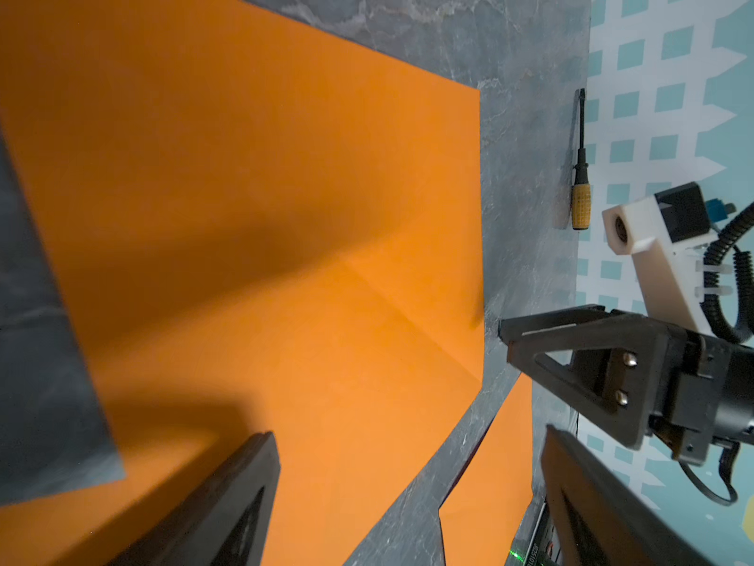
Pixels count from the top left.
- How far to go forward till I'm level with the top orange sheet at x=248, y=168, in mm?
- 30 millimeters
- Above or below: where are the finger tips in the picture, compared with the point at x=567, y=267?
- below
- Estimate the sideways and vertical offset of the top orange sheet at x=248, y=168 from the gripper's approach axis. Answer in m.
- left by 0.045 meters, then up by 0.073 meters
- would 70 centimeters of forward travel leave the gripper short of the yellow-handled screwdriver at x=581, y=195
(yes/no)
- no
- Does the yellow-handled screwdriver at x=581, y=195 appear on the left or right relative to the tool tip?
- right
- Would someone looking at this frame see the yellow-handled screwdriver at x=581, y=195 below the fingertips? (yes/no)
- no
